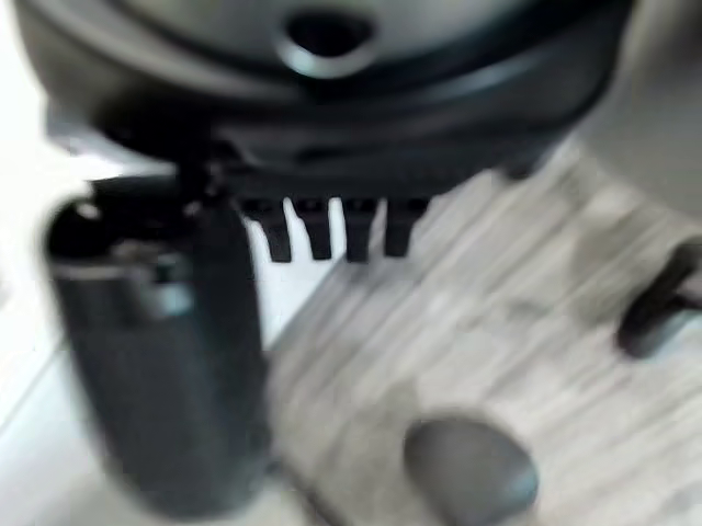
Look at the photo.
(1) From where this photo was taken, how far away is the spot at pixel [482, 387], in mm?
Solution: The z-distance from the camera to the spot at pixel [482, 387] is 650 millimeters.
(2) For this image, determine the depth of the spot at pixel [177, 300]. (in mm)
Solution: Seen from the camera, the spot at pixel [177, 300] lies at a depth of 65 millimeters.
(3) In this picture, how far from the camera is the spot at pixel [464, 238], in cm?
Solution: The spot at pixel [464, 238] appears at a camera distance of 59.9 centimeters.
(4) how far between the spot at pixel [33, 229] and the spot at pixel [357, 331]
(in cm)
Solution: Taking depth into account, the spot at pixel [33, 229] and the spot at pixel [357, 331] are 56.0 centimeters apart.
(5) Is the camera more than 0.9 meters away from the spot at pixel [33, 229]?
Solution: no
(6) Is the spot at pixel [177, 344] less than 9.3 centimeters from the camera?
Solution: yes
